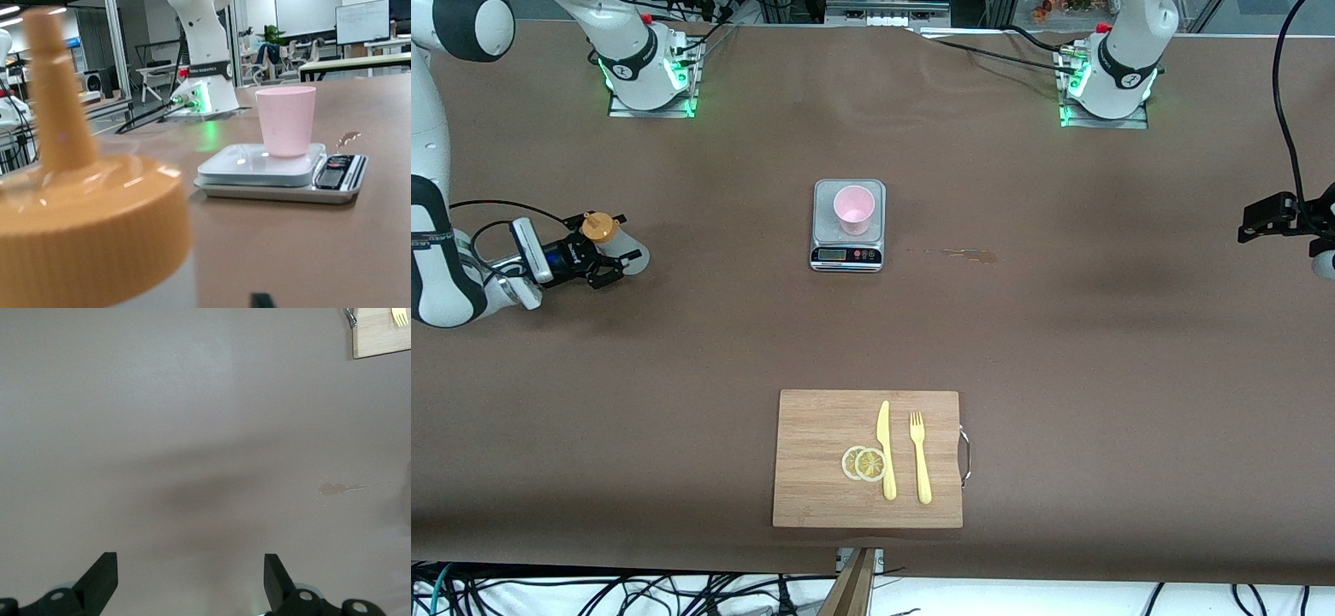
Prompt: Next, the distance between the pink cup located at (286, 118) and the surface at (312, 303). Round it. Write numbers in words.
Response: Twenty-six centimetres.

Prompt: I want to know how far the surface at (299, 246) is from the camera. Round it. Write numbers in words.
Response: Thirty-seven centimetres.

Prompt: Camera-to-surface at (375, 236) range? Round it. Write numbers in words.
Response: Thirty-eight centimetres.

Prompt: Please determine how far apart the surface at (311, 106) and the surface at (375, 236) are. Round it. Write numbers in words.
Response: Nineteen centimetres.

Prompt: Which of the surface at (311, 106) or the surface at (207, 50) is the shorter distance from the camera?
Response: The surface at (311, 106).

